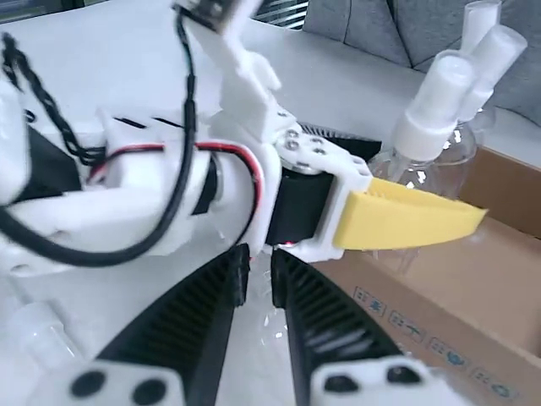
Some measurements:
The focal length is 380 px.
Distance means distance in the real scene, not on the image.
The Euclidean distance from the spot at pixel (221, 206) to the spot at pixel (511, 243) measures 24 centimetres.
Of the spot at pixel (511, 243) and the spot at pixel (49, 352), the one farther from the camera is the spot at pixel (511, 243).
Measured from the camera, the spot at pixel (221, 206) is 15 centimetres away.
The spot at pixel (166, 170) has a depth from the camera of 12 centimetres.
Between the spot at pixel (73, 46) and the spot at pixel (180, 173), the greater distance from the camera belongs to the spot at pixel (73, 46).
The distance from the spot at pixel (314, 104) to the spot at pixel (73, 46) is 32 centimetres.
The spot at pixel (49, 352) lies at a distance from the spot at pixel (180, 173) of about 15 centimetres.
